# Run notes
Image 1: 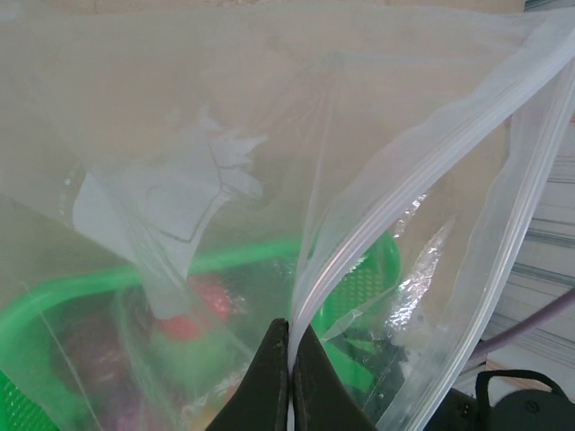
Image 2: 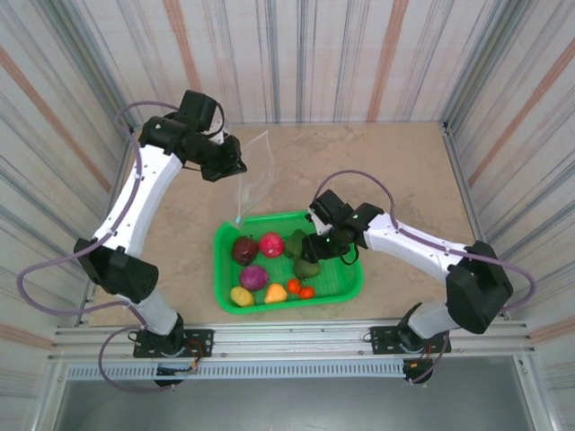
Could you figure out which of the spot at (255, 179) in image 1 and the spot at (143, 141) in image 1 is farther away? the spot at (255, 179) in image 1
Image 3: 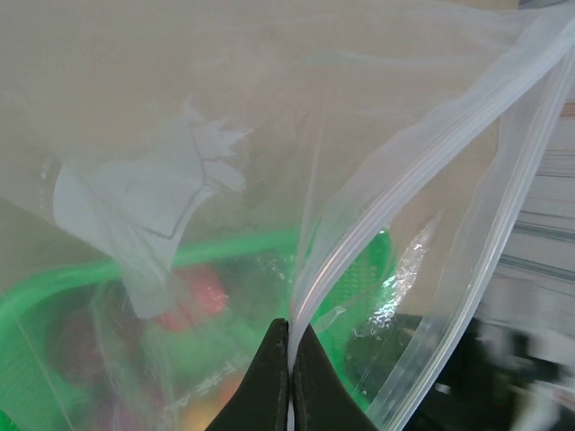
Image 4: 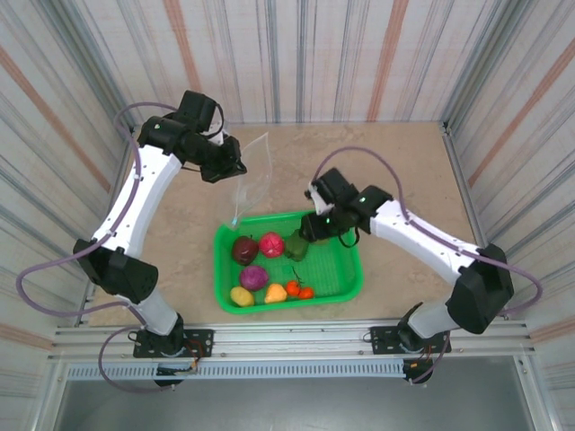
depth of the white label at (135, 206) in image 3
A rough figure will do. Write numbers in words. thirty-three centimetres
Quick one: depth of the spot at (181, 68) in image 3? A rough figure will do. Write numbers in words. thirty-three centimetres
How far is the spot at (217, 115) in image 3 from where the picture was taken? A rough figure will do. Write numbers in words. thirty-six centimetres
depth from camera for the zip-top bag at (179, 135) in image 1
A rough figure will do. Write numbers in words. thirty-four centimetres
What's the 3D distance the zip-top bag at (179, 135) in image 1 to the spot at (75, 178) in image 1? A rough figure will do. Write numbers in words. ten centimetres
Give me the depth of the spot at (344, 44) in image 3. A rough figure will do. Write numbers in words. forty-three centimetres
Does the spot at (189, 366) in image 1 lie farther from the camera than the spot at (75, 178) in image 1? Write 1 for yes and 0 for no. 1
